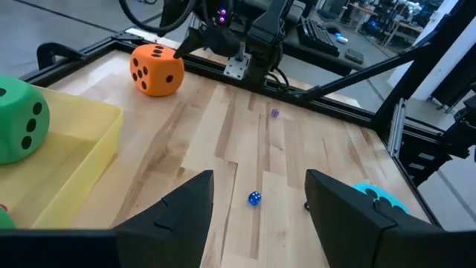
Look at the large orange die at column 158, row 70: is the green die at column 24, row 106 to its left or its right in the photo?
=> Left.
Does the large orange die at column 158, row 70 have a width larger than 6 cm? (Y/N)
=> Y.
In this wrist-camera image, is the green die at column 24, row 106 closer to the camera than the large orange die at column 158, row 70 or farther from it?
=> Closer.
